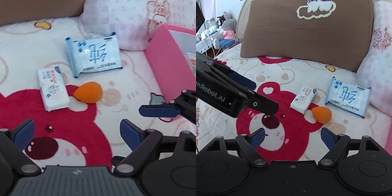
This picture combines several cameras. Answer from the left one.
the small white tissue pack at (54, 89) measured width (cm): 4.6
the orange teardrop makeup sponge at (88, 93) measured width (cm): 3.8
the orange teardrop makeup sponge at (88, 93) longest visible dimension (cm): 5.4
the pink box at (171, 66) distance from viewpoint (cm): 31.5
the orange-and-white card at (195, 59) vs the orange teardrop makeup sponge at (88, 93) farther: orange-and-white card
